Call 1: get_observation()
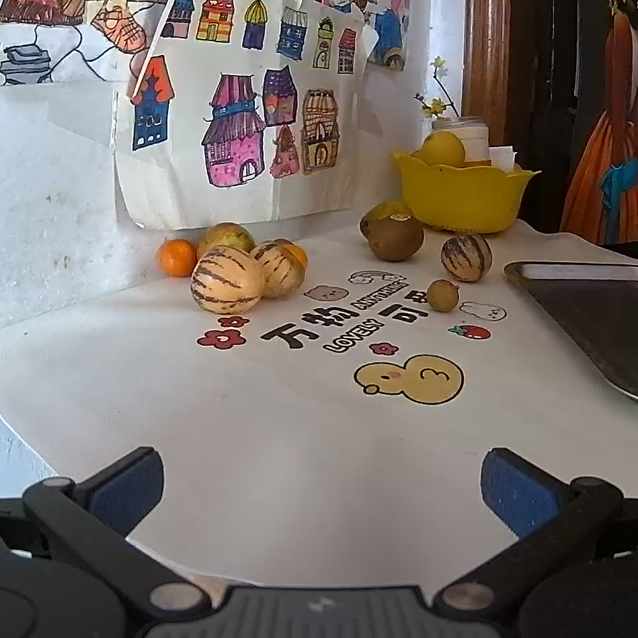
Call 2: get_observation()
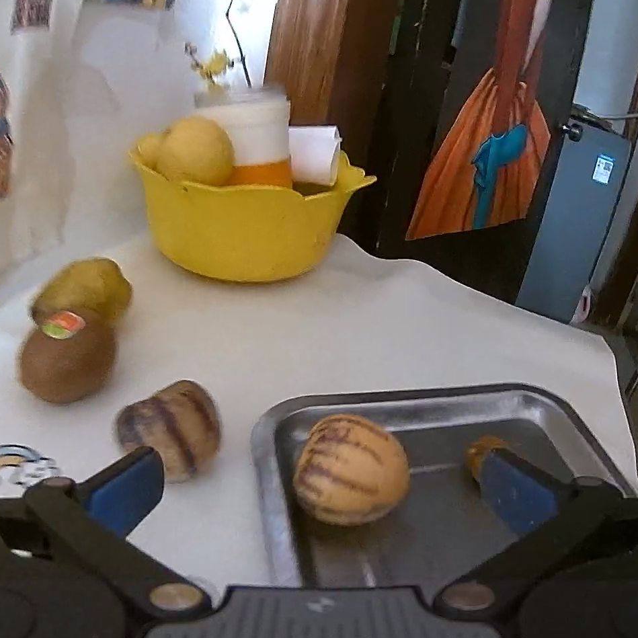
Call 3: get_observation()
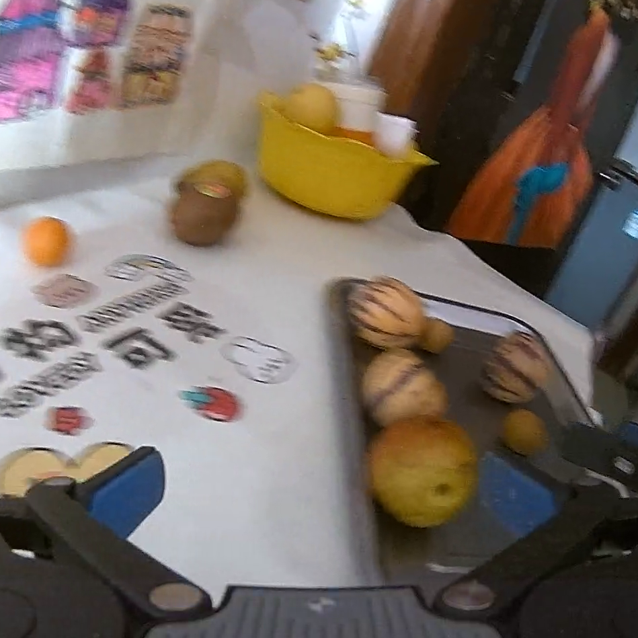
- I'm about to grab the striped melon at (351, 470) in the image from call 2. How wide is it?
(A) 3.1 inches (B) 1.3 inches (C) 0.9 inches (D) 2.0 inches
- (D)
